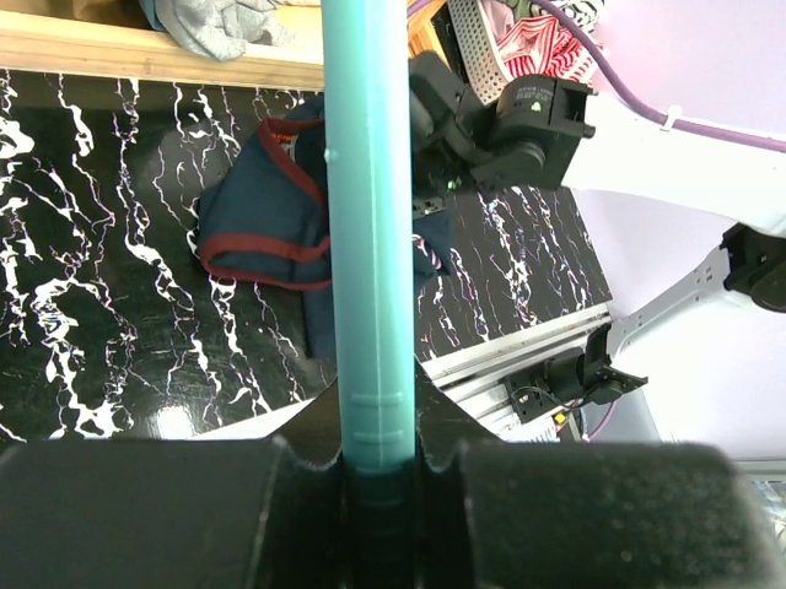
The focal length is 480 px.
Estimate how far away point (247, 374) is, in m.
0.464
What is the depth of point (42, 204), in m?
0.405
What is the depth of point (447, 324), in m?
0.638
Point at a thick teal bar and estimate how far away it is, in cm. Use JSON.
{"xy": [364, 31], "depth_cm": 5.7}
